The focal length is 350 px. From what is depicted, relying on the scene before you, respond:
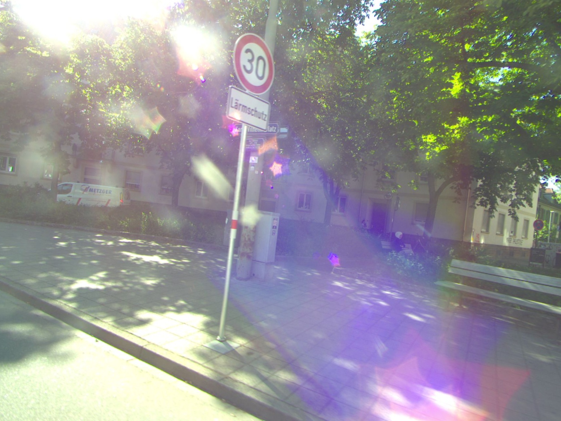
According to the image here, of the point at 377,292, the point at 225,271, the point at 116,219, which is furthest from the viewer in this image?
the point at 116,219

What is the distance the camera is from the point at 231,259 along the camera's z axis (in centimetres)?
893

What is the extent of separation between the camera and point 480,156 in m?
8.88

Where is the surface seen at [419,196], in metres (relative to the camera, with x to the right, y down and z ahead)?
(10.71, -1.06, 26.30)

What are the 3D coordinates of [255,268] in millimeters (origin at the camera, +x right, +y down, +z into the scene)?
(-500, 1133, 6951)

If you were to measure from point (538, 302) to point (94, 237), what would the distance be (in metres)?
10.9

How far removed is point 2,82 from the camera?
15462 mm

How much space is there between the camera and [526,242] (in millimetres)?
30427

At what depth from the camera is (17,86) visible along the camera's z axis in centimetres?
1417

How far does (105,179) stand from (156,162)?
4.53m

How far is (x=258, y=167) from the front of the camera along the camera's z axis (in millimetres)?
6789

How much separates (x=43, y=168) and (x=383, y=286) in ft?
102

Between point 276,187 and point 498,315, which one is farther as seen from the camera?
point 276,187

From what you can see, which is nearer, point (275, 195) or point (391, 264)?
point (391, 264)

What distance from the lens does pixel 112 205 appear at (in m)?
20.0

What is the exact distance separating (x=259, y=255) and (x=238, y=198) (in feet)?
82.6

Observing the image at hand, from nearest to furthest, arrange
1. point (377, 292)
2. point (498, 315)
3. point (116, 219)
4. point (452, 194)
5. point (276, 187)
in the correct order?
point (498, 315) < point (377, 292) < point (116, 219) < point (452, 194) < point (276, 187)

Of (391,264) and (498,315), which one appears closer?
(498,315)

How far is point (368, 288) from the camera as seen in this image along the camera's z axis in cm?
709

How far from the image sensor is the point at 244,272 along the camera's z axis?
21.9 feet

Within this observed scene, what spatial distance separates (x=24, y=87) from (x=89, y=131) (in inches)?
105

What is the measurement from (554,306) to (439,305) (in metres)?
1.72

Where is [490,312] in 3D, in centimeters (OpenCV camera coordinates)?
(371, 174, 598)
